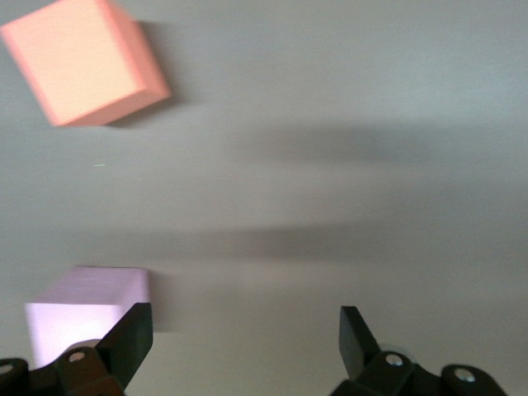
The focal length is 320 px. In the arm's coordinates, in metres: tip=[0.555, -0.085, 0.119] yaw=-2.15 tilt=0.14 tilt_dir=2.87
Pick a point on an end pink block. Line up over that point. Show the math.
End pink block: pixel (83, 305)
Going straight down, the gripper lands at: (248, 240)
Gap right in the image ≈ -0.122 m
Gap up in the image ≈ -0.026 m
Image right, in the arm's axes = (cos(yaw), sin(yaw)) = (cos(-2.15), sin(-2.15)) = (-0.547, -0.837)
Image up, in the arm's axes = (-sin(yaw), cos(yaw)) = (0.837, -0.547)
Move = gap right × image right + gap up × image up = -0.122 × (-0.547, -0.837) + (-0.026) × (0.837, -0.547) = (0.045, 0.116) m
Target = tip + move = (0.555, -0.085) + (0.045, 0.116) = (0.600, 0.031) m
Distance to move = √(0.045² + 0.116²) = 0.124 m
Already lined up (within 0.02 m)? 0.124 ≥ 0.02, so no
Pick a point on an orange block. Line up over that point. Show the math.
Orange block: pixel (85, 59)
Going straight down, the gripper lands at: (248, 240)
Gap right in the image ≈ -0.091 m
Gap up in the image ≈ 0.139 m
Image right, in the arm's axes = (cos(yaw), sin(yaw)) = (cos(-2.15), sin(-2.15)) = (-0.547, -0.837)
Image up, in the arm's axes = (-sin(yaw), cos(yaw)) = (0.837, -0.547)
Move = gap right × image right + gap up × image up = -0.091 × (-0.547, -0.837) + 0.139 × (0.837, -0.547) = (0.166, 0.000) m
Target = tip + move = (0.555, -0.085) + (0.166, 0.000) = (0.721, -0.085) m
Distance to move = √(0.166² + 0.000²) = 0.166 m
Already lined up (within 0.02 m)? 0.166 ≥ 0.02, so no
